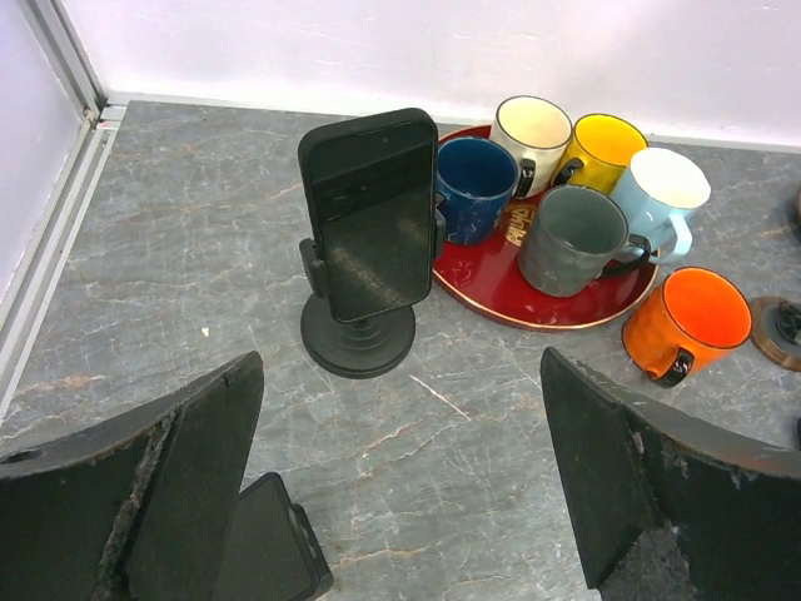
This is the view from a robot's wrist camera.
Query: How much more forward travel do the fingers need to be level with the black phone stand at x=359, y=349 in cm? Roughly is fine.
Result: 18cm.
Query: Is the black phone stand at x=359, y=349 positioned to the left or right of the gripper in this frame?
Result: Left.
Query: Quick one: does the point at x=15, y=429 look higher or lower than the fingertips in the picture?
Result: Lower.
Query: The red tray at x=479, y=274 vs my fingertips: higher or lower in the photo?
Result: Higher.
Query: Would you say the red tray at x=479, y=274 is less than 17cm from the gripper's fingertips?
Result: No.
